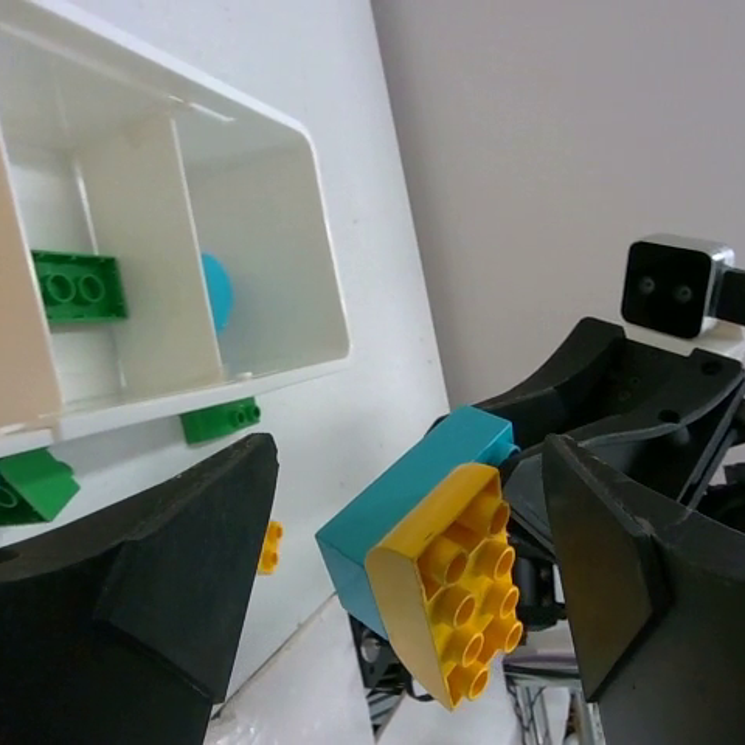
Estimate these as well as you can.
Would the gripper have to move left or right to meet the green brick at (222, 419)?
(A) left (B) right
(A) left
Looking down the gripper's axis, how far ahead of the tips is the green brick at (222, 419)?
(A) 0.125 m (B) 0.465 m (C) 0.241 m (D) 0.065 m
(A) 0.125 m
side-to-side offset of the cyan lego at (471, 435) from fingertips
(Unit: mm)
15 mm right
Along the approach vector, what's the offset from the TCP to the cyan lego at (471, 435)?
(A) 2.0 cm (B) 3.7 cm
(A) 2.0 cm
